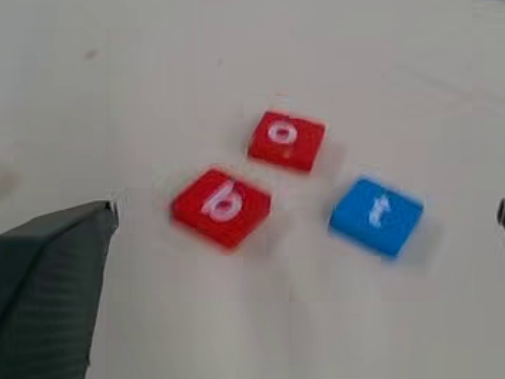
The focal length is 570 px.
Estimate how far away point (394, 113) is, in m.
0.31
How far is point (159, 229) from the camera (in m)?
0.23
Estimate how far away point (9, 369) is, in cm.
6.3
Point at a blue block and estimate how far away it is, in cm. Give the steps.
Location: (372, 215)
Edges: (342, 199), (410, 233)
Apparent span = sqrt((410 - 342)^2 + (233 - 199)^2) = 76 px
Physical span: about 3.3 cm
Distance from the camera = focal length * physical span / apparent span = 570 * 3.3 / 76 = 24.8 cm
